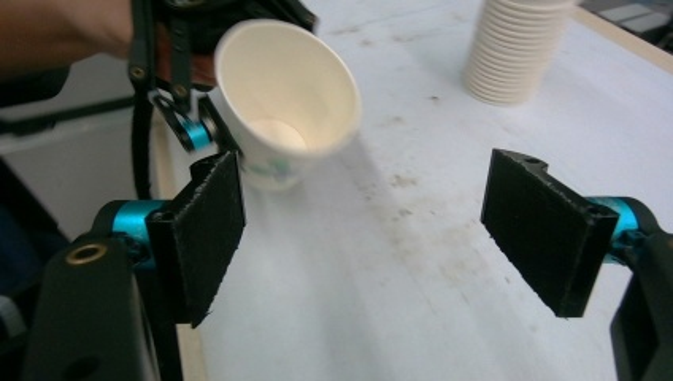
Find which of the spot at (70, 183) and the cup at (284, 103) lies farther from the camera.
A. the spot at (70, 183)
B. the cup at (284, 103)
A
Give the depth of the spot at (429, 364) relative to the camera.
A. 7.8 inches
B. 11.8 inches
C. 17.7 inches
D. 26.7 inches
A
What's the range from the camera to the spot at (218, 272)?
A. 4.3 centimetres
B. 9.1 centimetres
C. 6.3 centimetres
B
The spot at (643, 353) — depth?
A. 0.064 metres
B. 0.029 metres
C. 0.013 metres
A
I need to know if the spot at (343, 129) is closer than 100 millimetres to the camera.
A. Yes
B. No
B
